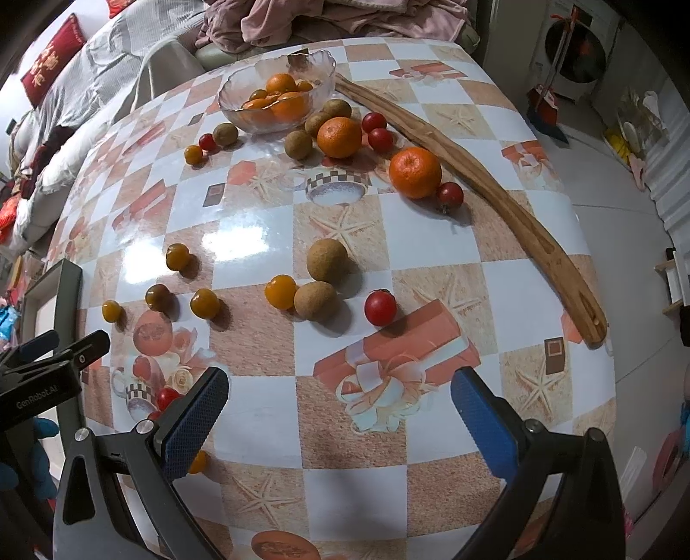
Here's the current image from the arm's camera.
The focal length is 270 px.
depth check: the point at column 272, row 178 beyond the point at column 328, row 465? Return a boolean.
true
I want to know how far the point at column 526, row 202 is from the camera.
17.3 centimeters
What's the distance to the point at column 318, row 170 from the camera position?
20.6 centimeters
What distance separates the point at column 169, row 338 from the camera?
18.0 centimeters
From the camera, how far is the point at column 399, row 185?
17.3 centimeters
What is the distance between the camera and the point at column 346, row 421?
15.0 centimeters
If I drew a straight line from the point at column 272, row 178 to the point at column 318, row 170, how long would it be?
4.0 centimeters
